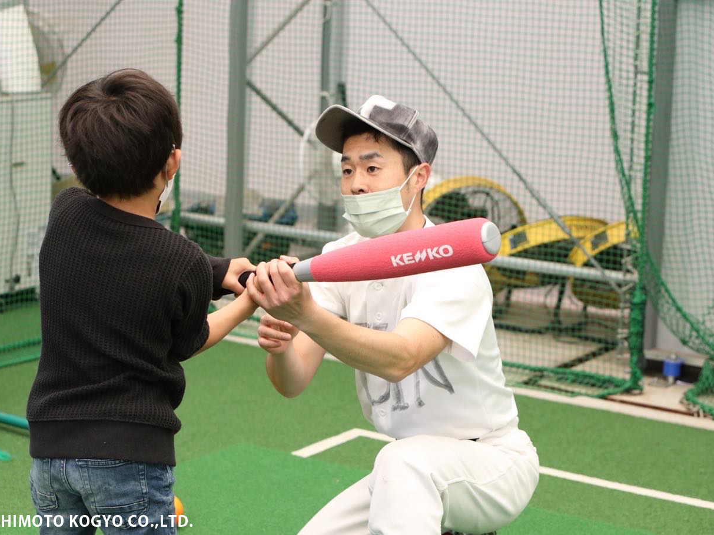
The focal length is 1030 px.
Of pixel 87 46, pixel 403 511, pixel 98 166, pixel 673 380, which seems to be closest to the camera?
pixel 98 166

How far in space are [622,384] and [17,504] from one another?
3016 mm

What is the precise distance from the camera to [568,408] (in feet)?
16.3

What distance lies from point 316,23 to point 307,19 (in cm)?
13

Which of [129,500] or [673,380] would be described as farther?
[673,380]

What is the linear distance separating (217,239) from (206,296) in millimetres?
5069

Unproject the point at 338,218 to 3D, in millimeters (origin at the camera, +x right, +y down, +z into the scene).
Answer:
(-129, -331, 7026)

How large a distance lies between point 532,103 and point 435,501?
4655mm

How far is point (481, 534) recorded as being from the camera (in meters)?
2.53

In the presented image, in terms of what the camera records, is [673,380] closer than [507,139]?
Yes

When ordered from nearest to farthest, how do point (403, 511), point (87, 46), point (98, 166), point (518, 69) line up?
1. point (98, 166)
2. point (403, 511)
3. point (518, 69)
4. point (87, 46)

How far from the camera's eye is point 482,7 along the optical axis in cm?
665

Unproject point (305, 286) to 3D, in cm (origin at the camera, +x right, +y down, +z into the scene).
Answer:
(-10, 4, 207)

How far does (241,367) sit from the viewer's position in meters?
5.50

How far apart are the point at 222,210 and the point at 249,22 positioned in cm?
143

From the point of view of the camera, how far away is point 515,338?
20.2 ft

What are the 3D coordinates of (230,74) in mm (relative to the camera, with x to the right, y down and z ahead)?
(-817, -1248, 6641)

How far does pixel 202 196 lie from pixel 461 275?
5304 mm

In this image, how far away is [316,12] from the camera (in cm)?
758

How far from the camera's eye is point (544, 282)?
6.27 meters

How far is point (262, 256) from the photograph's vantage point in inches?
282

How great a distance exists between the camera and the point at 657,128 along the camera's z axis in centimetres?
549

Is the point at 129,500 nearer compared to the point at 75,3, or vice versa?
the point at 129,500
